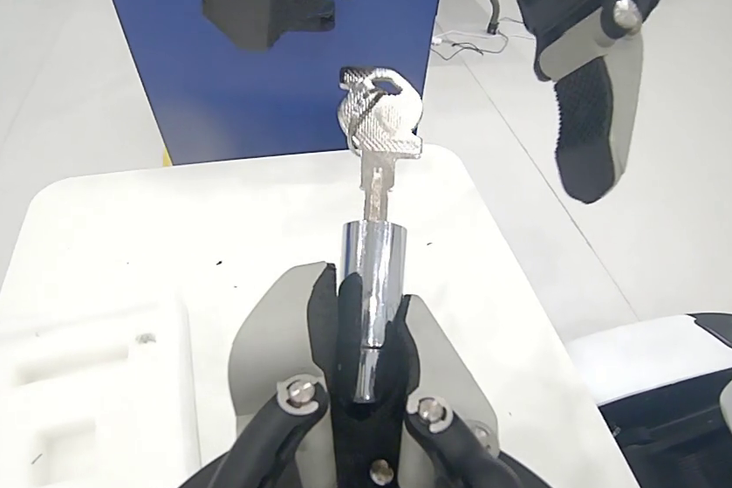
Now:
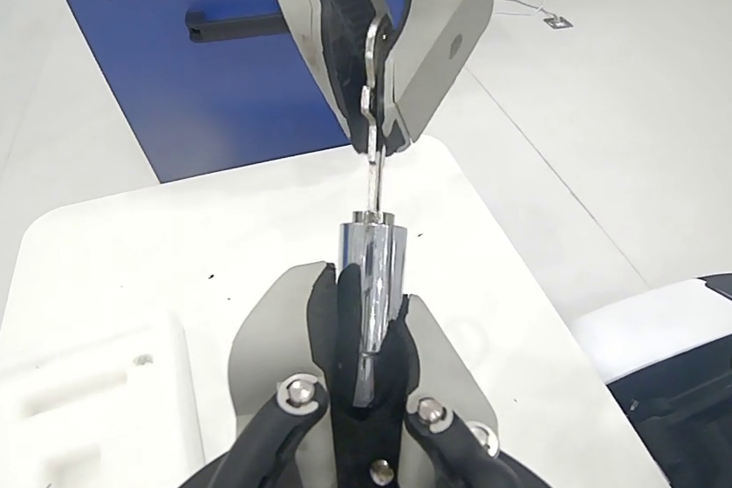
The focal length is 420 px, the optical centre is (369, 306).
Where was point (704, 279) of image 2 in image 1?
[693, 316]
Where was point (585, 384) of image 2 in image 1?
[578, 404]
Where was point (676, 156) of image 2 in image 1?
[676, 194]
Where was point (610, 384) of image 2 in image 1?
[601, 407]
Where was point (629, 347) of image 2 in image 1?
[617, 374]
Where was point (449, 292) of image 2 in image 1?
[453, 303]
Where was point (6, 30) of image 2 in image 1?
out of view
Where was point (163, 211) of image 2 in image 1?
[174, 193]
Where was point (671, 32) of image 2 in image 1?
[682, 73]
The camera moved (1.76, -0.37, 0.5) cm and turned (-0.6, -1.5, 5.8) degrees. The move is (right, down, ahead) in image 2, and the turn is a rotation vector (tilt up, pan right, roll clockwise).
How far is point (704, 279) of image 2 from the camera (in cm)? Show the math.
Same point in image 1: (693, 316)
Lens distortion: too large to triangulate
Depth by eye ≈ 81.7 cm
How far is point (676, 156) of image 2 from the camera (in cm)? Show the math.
Same point in image 1: (676, 194)
Lens distortion: too large to triangulate
Depth by eye ≈ 156.4 cm
